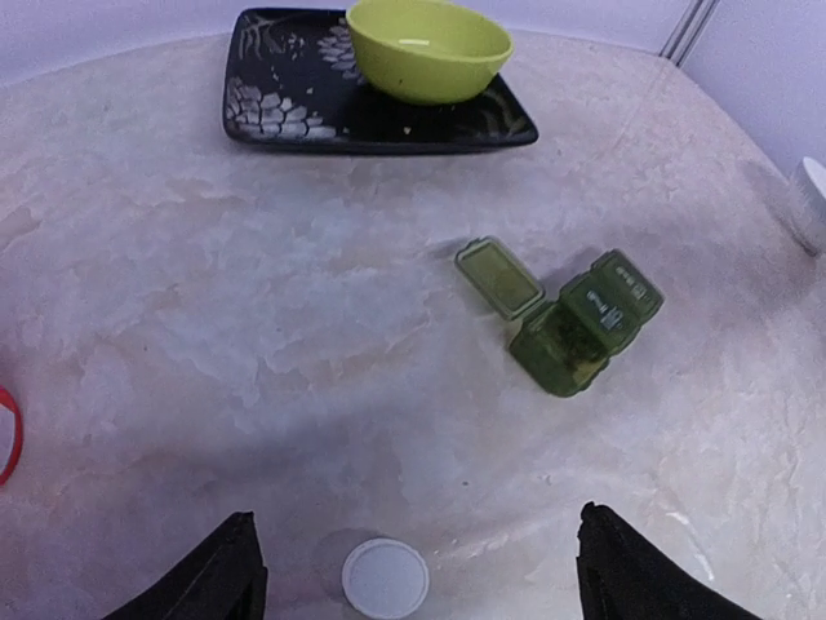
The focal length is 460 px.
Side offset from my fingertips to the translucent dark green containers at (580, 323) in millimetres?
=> 75 to the right
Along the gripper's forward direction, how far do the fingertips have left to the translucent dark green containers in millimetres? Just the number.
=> 115
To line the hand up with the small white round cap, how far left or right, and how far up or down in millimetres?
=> 12 to the left, then 63 down
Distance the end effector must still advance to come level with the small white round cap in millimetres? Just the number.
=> 26
